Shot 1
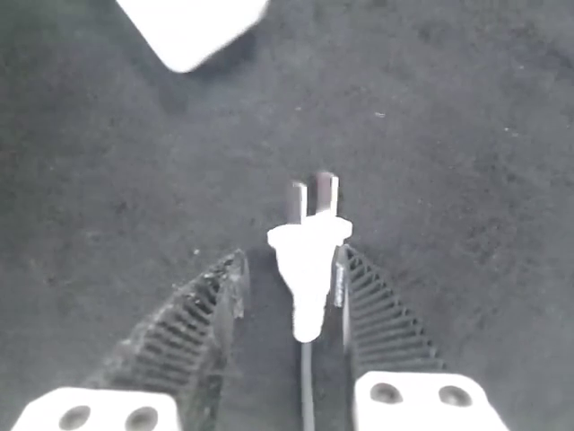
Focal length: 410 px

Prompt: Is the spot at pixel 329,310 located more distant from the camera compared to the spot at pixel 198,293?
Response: Yes

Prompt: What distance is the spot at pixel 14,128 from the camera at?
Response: 10.7 cm

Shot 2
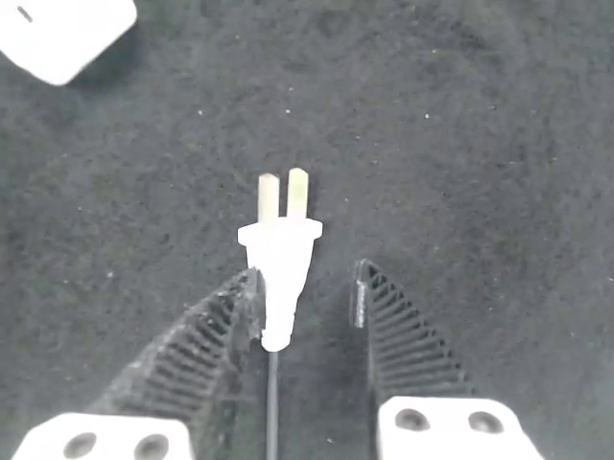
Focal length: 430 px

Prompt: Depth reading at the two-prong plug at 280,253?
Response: 11.7 cm

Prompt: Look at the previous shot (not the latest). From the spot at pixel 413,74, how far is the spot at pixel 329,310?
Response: 7.7 cm

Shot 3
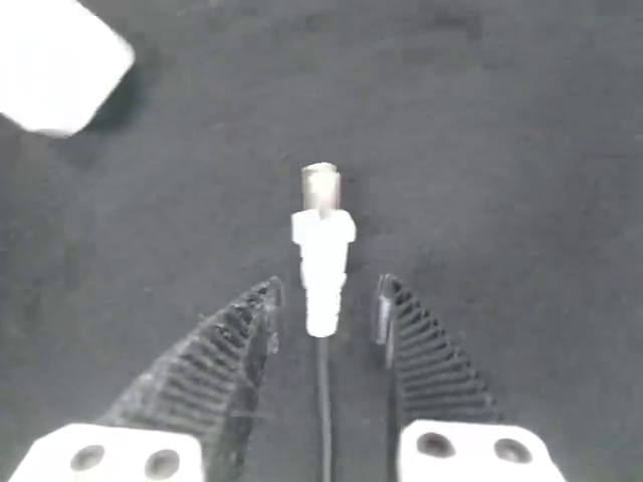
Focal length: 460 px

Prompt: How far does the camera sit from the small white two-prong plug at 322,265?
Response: 12.7 cm

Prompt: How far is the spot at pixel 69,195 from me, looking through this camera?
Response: 13.6 cm

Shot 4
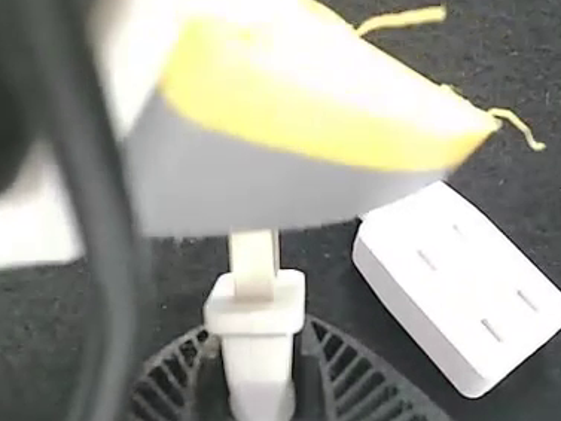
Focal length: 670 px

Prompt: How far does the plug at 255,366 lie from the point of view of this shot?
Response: 11.0 cm

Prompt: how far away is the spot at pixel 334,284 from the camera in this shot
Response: 17.3 cm

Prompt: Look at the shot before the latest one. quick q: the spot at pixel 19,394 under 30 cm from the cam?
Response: Yes

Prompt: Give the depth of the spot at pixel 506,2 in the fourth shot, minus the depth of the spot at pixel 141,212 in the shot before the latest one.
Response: 7.9 cm

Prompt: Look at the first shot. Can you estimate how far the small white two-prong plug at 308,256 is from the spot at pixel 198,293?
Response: 3.2 cm

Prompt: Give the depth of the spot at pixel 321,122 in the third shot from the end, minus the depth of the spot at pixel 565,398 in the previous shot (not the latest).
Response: -3.8 cm

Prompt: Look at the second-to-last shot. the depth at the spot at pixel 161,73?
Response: 13.2 cm

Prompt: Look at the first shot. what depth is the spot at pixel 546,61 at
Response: 12.6 cm

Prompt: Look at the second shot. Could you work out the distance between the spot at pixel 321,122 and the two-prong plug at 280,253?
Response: 4.1 cm

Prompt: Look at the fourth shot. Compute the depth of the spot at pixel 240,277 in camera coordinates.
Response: 10.9 cm

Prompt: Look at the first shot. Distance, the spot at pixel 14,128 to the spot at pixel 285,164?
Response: 7.3 cm

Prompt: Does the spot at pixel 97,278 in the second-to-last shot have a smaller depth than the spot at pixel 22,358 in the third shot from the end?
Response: No

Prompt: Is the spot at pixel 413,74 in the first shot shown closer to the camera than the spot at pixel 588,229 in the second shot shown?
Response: Yes

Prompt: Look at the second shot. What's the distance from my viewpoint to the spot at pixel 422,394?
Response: 8.3 cm

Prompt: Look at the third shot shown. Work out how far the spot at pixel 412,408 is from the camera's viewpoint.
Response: 8.4 cm

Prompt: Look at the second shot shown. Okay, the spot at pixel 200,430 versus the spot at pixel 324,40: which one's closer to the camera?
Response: The spot at pixel 200,430

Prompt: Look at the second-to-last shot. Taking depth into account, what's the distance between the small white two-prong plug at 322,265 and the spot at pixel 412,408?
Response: 5.2 cm

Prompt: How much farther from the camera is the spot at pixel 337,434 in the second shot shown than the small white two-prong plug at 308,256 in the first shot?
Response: 2.7 cm

